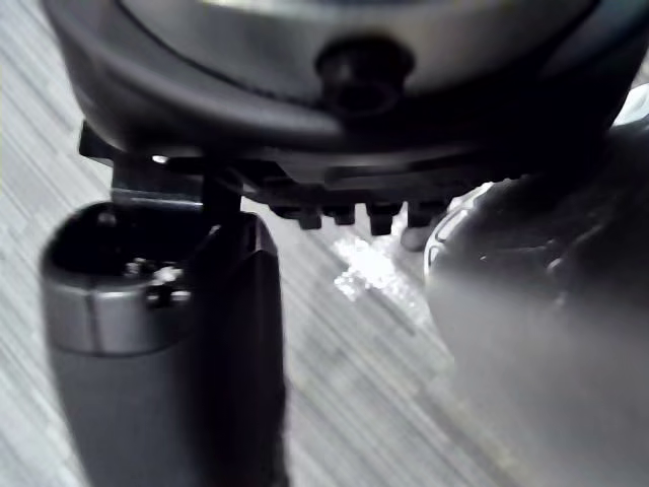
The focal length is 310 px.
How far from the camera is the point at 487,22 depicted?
0.04 m

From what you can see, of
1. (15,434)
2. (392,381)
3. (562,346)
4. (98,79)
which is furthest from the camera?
(15,434)

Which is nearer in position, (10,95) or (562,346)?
(562,346)

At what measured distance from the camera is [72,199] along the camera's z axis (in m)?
0.80

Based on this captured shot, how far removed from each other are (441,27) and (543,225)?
5.8 cm

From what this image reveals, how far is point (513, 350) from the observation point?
86 millimetres

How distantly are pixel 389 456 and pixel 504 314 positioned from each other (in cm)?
72.0

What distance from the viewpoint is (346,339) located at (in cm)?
65.3

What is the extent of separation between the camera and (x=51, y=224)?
32.26 inches

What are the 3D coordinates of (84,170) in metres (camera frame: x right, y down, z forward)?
(-0.638, -0.201, 0.783)

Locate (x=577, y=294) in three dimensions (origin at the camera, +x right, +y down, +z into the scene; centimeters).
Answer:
(5.6, 1.1, 7.0)

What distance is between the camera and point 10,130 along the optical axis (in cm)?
80.1

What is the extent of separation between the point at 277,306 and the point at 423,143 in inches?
1.94

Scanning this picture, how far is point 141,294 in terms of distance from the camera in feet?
0.16

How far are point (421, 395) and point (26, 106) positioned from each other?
1206 mm

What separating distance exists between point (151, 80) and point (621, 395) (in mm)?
114

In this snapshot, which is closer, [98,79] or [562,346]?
[98,79]

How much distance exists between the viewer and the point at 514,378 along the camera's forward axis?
88 mm

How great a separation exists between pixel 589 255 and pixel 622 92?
34 mm

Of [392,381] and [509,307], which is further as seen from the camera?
[392,381]

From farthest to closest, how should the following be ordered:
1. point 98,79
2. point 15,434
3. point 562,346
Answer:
point 15,434 → point 562,346 → point 98,79

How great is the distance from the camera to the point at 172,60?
47 millimetres

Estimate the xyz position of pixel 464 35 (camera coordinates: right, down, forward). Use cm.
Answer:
(2.0, -3.1, 4.4)
